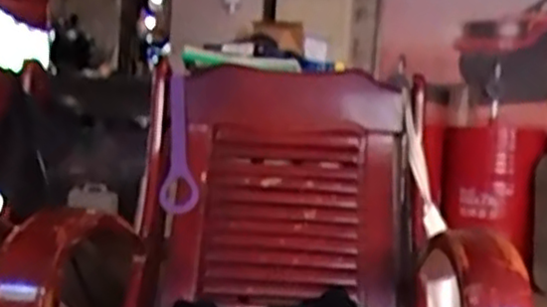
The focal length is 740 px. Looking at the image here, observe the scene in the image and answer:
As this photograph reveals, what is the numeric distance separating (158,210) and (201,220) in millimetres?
94

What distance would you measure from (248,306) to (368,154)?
1.364ft

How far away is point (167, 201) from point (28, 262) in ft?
1.95

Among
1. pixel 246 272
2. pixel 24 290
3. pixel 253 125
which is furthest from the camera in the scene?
pixel 253 125

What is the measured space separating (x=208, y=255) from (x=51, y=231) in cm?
52.1

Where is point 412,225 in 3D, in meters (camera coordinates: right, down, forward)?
(0.297, 0.153, 1.588)

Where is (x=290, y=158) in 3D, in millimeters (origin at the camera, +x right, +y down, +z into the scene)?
(38, 11, 1624)

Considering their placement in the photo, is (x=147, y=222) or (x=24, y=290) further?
(x=147, y=222)

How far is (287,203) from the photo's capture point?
157.7 cm

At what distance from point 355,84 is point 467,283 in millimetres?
808

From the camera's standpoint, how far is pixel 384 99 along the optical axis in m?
1.62

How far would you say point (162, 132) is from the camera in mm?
1610

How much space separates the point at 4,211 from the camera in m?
1.57

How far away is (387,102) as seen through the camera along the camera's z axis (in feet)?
5.31

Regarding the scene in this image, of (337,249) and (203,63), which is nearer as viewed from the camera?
(337,249)

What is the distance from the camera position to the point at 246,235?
1.54 meters

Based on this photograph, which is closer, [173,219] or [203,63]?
[173,219]

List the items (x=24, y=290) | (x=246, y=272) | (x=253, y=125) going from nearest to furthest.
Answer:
1. (x=24, y=290)
2. (x=246, y=272)
3. (x=253, y=125)

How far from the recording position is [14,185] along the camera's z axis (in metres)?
1.60

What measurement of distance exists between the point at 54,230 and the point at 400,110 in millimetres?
830

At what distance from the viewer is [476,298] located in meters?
0.93

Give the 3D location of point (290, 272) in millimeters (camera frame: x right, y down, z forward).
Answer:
(35, 240, 1493)

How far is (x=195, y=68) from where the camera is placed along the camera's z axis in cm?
173.4
